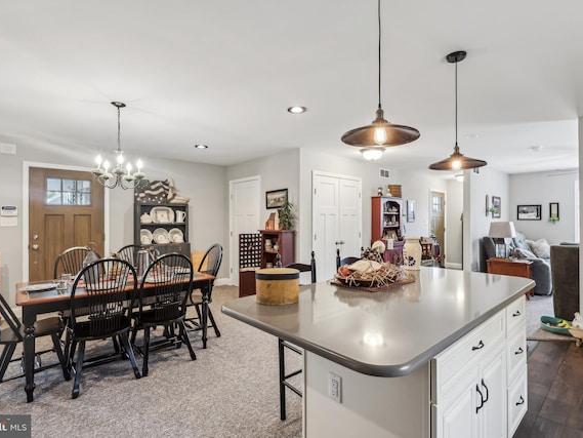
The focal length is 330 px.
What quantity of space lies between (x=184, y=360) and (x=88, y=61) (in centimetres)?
259

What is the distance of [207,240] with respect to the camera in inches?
257

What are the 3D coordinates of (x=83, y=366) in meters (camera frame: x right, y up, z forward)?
(-1.69, -1.20, 2.69)

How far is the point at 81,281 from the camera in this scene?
311 centimetres

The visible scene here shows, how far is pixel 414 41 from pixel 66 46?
2.26 metres

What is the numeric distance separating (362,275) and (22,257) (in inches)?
192

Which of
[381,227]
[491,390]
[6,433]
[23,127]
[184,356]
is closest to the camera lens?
[491,390]

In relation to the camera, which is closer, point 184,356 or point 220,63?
point 220,63

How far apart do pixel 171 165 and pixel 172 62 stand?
390 cm

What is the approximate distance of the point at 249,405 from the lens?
7.65 ft

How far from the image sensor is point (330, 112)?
138 inches

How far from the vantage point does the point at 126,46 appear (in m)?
2.17

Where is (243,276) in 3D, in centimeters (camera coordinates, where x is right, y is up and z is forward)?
(-72, -85, 495)

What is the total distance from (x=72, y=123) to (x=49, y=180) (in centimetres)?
148

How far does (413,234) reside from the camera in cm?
764

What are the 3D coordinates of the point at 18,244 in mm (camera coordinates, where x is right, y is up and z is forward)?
(-3740, -352, 4525)

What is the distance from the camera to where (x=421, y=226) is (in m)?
7.96

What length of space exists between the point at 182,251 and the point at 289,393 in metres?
3.92

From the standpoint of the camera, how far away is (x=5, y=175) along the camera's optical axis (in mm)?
4442

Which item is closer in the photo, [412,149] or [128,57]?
[128,57]

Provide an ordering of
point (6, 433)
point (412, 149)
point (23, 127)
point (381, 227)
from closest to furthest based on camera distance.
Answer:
point (6, 433), point (23, 127), point (412, 149), point (381, 227)

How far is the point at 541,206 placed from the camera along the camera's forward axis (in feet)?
25.6
